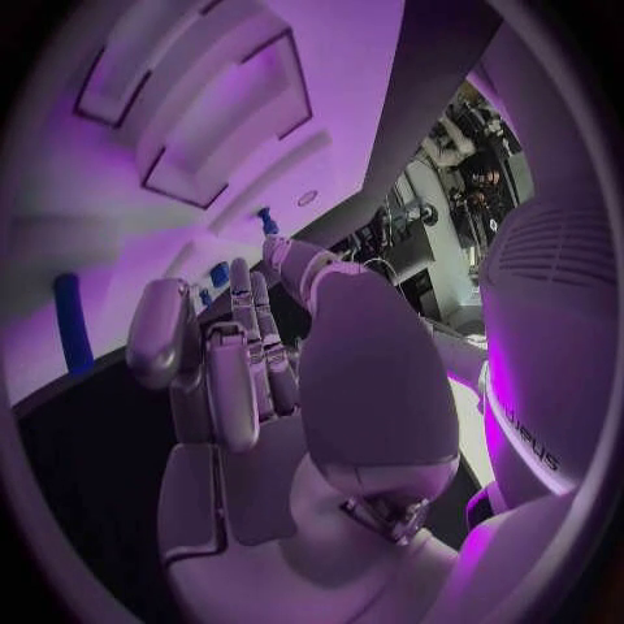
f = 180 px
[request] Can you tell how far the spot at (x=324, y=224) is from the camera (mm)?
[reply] 315
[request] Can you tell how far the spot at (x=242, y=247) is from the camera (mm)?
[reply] 186
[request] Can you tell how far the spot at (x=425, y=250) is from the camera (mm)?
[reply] 1342
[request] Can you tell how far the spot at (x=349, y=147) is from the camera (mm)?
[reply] 128
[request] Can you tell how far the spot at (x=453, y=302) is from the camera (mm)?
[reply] 2420
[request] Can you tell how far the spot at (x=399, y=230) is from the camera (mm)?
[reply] 1376
